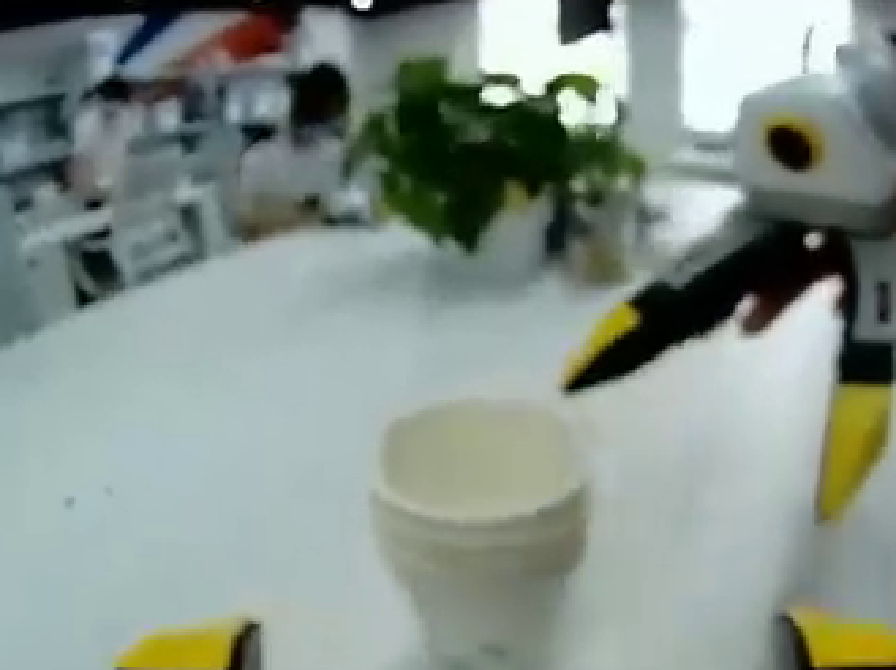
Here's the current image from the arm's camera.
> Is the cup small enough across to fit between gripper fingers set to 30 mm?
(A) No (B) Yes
(A) No
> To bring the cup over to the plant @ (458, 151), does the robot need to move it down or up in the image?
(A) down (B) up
(B) up
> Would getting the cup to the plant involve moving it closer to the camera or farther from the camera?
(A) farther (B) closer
(A) farther
